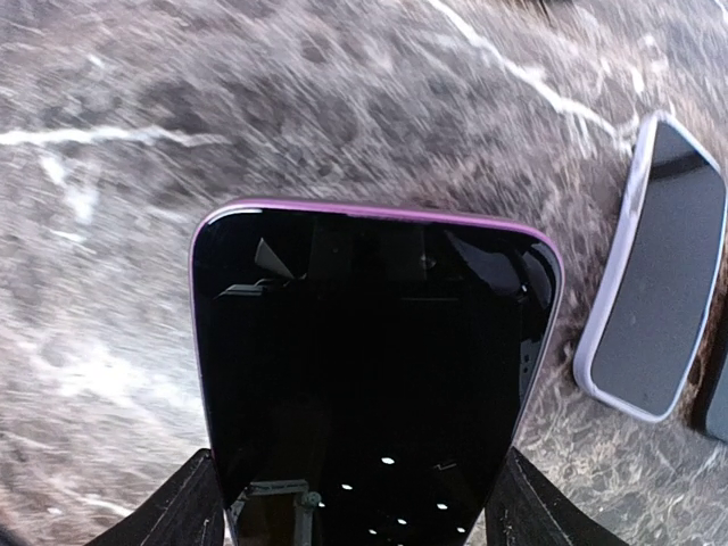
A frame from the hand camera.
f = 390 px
The spot at <132, 238> lies at roughly 14.0 centimetres from the camera.
The camera sees the spot at <534, 471> at a depth of 7.6 centimetres.
The spot at <259, 312> lies at roughly 7.7 centimetres from the camera.
The Euclidean distance from the spot at <534, 471> to the spot at <552, 431> measures 9.4 centimetres.
In this image, the depth of the spot at <552, 431> is roughly 15.2 centimetres.
The distance from the camera to the spot at <661, 238> is 14.9 centimetres.
